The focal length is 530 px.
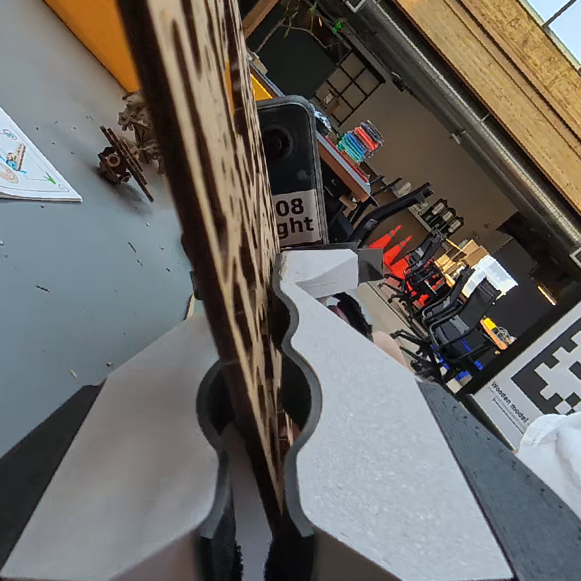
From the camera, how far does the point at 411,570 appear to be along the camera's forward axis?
6.3 centimetres

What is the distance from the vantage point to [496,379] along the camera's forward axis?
944mm

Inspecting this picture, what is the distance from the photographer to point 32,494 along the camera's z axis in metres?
0.072

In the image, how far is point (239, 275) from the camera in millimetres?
88

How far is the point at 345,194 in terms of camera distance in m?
1.802

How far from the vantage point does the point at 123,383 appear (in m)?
0.094

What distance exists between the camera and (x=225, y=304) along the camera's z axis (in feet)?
0.245
